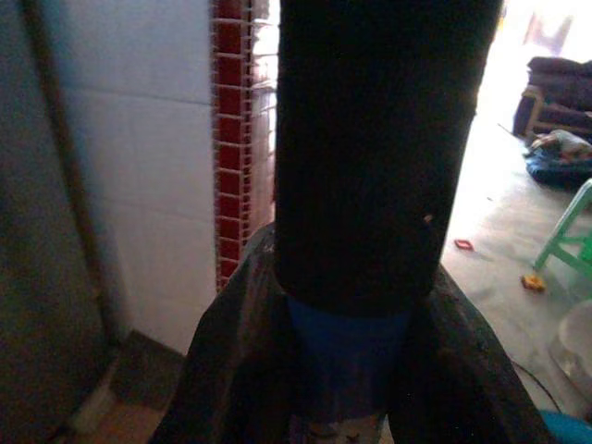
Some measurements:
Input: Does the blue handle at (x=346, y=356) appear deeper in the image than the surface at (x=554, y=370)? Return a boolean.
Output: false
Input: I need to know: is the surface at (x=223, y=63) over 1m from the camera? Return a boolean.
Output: false
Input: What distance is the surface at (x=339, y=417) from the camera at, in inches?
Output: 2.8in
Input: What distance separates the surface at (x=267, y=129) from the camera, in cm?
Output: 74.5cm
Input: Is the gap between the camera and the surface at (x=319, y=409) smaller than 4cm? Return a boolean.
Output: false
